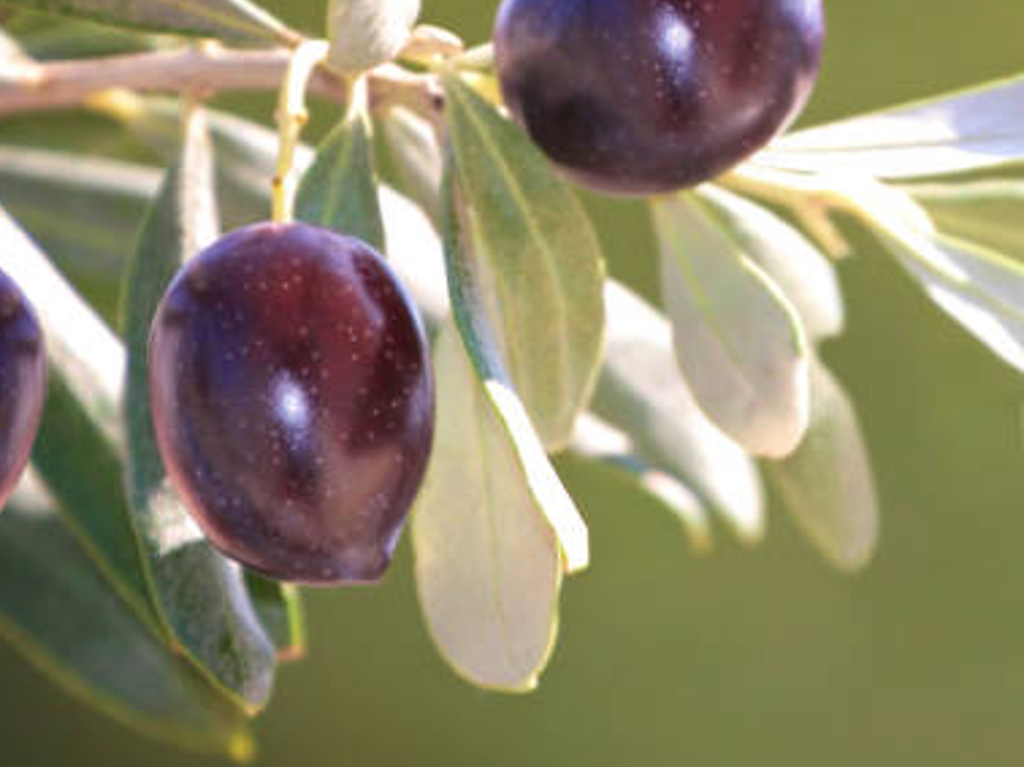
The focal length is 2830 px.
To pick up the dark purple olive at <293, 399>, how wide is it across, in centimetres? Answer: 1.7
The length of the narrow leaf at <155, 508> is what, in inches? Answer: 1.5
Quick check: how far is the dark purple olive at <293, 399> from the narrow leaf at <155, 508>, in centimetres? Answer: 2.8
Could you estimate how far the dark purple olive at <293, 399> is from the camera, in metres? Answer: 0.175
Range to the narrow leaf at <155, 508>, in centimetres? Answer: 20.0
